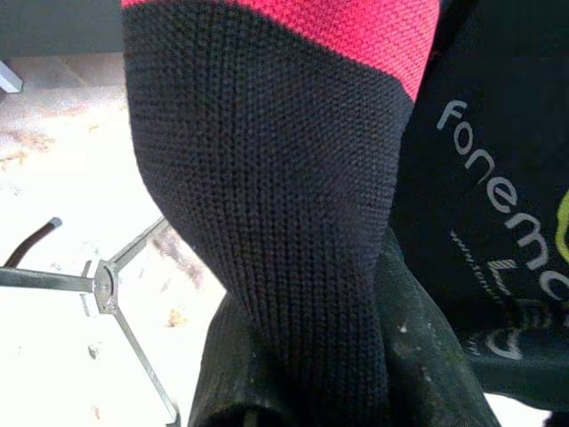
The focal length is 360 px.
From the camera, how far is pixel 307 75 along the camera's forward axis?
0.190ft

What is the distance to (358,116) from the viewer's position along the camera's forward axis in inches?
2.40

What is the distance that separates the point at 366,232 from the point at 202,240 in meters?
0.028

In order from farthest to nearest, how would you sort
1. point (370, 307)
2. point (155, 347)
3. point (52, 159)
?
point (52, 159) > point (155, 347) > point (370, 307)

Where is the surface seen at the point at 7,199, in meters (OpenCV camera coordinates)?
(-0.712, -0.041, 0.916)

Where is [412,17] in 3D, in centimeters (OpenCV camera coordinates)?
(2.2, -3.5, 6.3)

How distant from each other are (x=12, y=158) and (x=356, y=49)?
1175 millimetres

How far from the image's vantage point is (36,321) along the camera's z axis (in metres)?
0.807

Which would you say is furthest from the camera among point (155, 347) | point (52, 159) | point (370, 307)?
point (52, 159)

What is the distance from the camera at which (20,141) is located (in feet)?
3.209

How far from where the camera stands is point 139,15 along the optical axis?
0.061m

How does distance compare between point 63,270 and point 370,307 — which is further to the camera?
point 63,270

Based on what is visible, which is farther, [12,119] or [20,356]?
[12,119]

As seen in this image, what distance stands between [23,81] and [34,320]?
27.51 inches

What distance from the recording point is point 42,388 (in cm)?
76.1

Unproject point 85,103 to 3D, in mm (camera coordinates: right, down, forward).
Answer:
(-569, -317, 1016)

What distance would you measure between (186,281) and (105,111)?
0.551 m

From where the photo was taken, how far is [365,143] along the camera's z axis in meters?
0.062

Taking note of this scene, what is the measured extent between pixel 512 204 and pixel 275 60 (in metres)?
0.233

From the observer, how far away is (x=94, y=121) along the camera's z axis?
0.992m

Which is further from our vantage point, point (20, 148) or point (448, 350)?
point (20, 148)

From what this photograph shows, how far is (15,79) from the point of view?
99.4 centimetres

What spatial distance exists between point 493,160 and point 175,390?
2.449 feet
